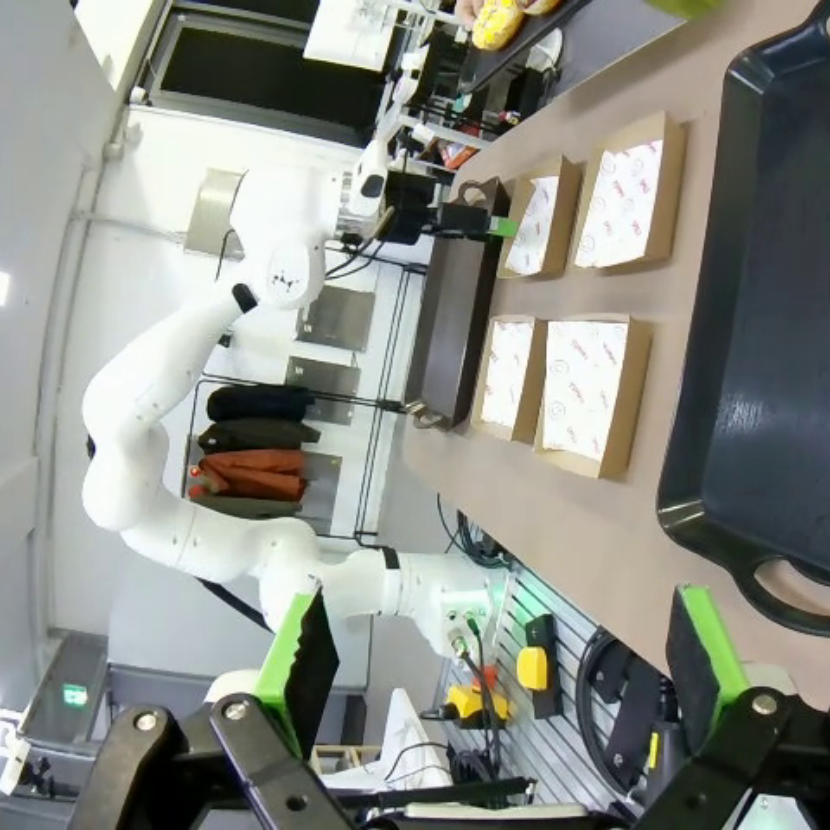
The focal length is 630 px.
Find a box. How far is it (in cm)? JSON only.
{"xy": [616, 422], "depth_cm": 53.2}
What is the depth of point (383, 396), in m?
4.246
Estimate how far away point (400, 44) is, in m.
2.800
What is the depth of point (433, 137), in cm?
302.3
